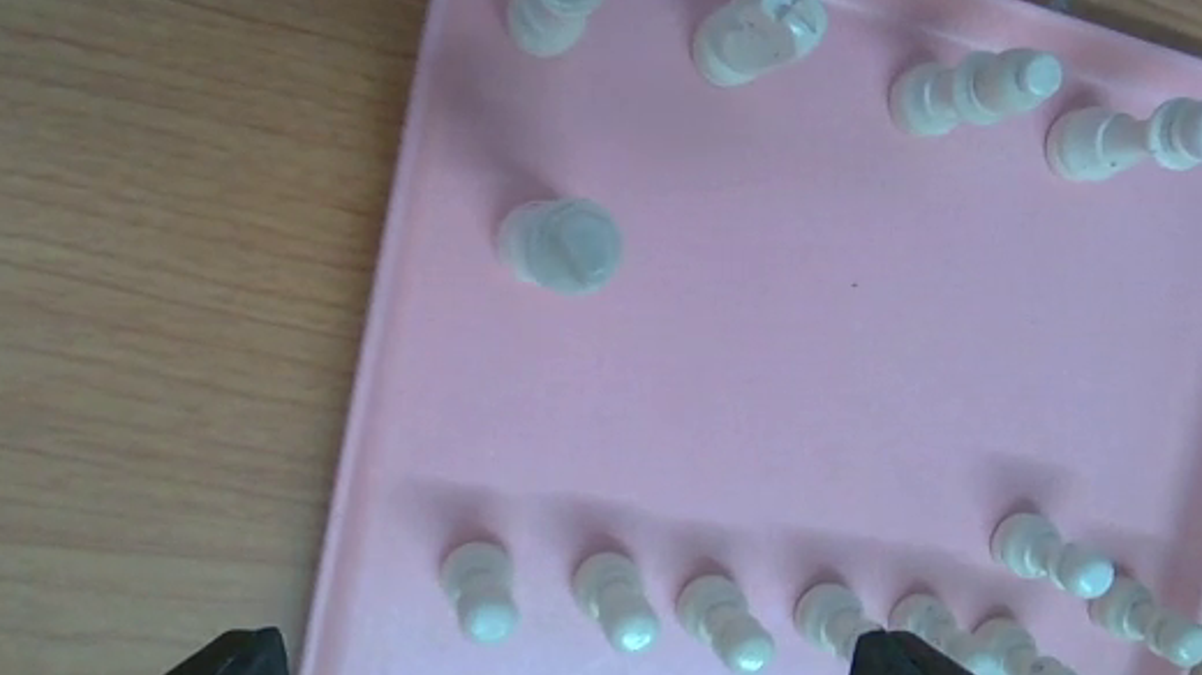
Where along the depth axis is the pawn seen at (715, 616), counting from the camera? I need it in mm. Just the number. 206
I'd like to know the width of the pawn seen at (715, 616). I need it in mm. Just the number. 13
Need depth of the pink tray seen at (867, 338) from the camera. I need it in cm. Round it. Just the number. 21
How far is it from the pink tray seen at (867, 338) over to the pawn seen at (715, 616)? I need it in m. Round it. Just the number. 0.07
